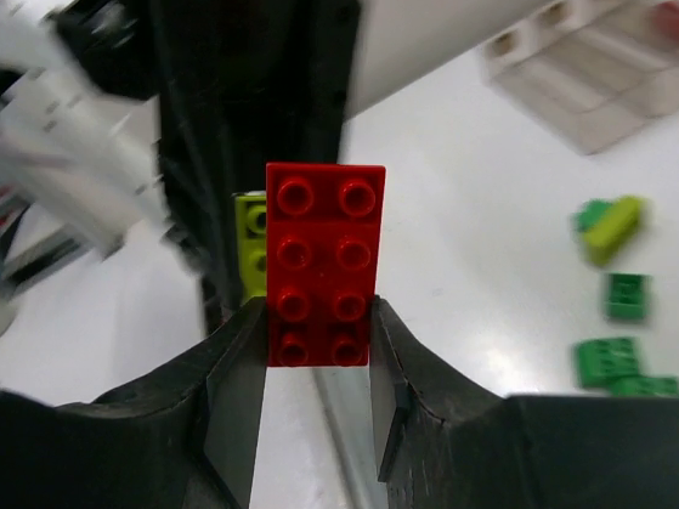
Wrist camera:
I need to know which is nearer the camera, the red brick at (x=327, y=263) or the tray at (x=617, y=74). The red brick is closest.
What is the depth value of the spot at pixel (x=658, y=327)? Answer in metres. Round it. The camera is 0.38m from the spot at pixel (x=658, y=327).
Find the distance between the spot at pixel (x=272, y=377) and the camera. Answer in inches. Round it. The depth is 20in.
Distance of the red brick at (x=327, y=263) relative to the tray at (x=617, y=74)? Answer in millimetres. Approximately 598mm.
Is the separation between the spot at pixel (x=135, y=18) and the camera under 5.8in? No
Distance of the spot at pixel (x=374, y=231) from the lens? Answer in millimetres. I'd estimate 132mm.
